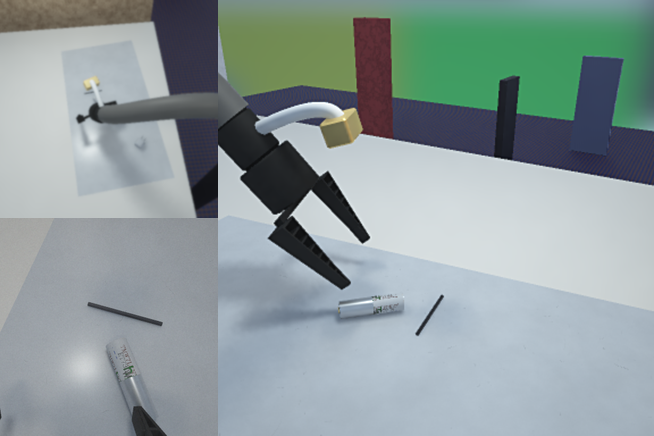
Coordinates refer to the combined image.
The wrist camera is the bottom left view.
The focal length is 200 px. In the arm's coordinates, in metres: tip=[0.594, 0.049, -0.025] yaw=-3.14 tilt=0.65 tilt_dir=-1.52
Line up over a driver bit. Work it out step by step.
Driver bit: at (125, 314)
Where the gripper would land if lowered straight down: (71, 411)
Error right in the picture ~ 0.045 m
Error up in the picture ~ 0.085 m
Picture right, in the arm's axes = (cos(yaw), sin(yaw)) = (cos(-3.14), sin(-3.14)) = (-1.000, -0.002)
Picture up, in the arm's axes = (-sin(yaw), cos(yaw)) = (0.002, -1.000)
Move = error right * picture right + error up * picture up = 0.045 * (-1.000, -0.002) + 0.085 * (0.002, -1.000) = (-0.045, -0.085) m
Goal = tip + move = (0.594, 0.049) + (-0.045, -0.085) = (0.549, -0.036) m
Distance to move = sqrt((-0.045)**2 + (-0.085)**2) = 0.096 m
Lined up to begin with (within 0.02 m)? 0.096 >= 0.02, so no
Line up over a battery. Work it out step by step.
Battery: at (130, 376)
Where the gripper would land if lowered straight down: (71, 411)
Error right in the picture ~ 0.045 m
Error up in the picture ~ 0.026 m
Picture right, in the arm's axes = (cos(yaw), sin(yaw)) = (cos(-3.14), sin(-3.14)) = (-1.000, -0.002)
Picture up, in the arm's axes = (-sin(yaw), cos(yaw)) = (0.002, -1.000)
Move = error right * picture right + error up * picture up = 0.045 * (-1.000, -0.002) + 0.026 * (0.002, -1.000) = (-0.045, -0.026) m
Goal = tip + move = (0.594, 0.049) + (-0.045, -0.026) = (0.549, 0.023) m
Distance to move = sqrt((-0.045)**2 + (-0.026)**2) = 0.052 m
Lined up to begin with (within 0.02 m)? 0.052 >= 0.02, so no
